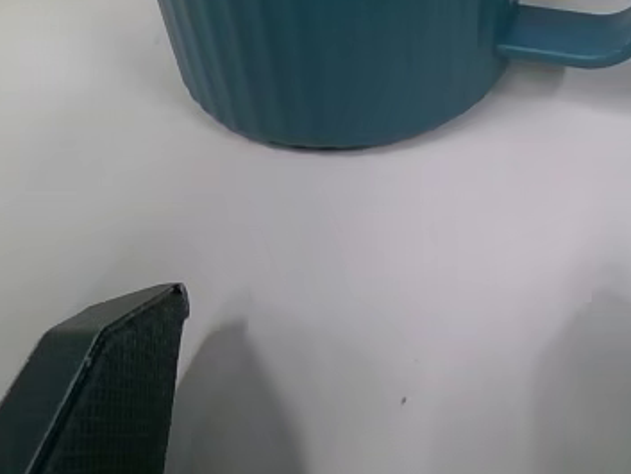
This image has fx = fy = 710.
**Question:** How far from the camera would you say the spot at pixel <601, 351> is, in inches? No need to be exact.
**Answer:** 4 inches.

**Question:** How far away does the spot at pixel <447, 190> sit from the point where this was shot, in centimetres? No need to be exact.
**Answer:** 13 centimetres.

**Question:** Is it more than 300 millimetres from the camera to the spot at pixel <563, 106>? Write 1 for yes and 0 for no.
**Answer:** 0

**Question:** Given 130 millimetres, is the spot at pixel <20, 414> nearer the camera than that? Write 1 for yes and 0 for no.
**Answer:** 1

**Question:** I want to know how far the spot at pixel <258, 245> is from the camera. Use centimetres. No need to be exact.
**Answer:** 13 centimetres.

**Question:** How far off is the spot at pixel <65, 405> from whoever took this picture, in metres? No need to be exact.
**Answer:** 0.07 metres.

